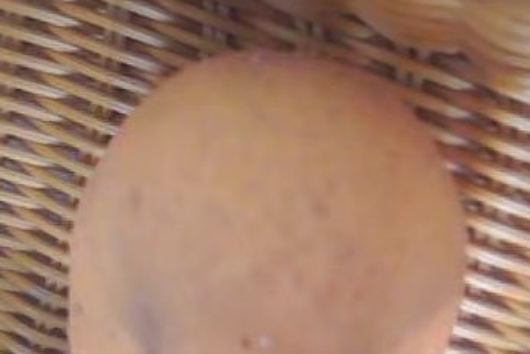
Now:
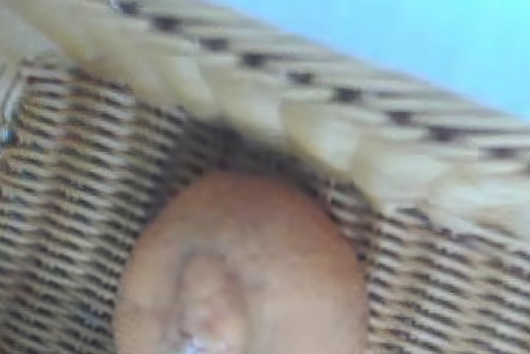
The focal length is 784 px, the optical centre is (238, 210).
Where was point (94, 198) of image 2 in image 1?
[33, 108]
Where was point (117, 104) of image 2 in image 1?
out of view
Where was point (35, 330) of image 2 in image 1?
out of view
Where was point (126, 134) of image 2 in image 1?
out of view
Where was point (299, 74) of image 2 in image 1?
out of view
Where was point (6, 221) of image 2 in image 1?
out of view
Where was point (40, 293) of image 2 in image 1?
out of view
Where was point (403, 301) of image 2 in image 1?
out of view
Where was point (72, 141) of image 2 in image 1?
out of view
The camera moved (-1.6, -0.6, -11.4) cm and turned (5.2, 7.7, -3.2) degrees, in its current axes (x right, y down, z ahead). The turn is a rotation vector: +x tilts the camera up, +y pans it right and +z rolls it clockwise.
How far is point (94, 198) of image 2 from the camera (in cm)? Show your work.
Same point in image 1: (33, 108)
Lens distortion: small
Without the rotation = (33, 108) rotated by (-5.2, -7.7, 3.2) degrees = (-78, 162)
Parallax in x = -78 - 94 = -172 px
Pixels from centre = -78 - 238 = -316 px
Depth = (focal length * move right - pixels from centre * move ahead) / parallax = (784 * (-1.6) - (-316) * (-11.4)) / (-172) = (-1254.4 - 3602.4) / (-172) = -4856.8 / (-172) = 28.2 cm
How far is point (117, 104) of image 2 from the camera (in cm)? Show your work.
Same point in image 1: out of view, so can't triangulate
Estimated depth ≈ 28.2 cm
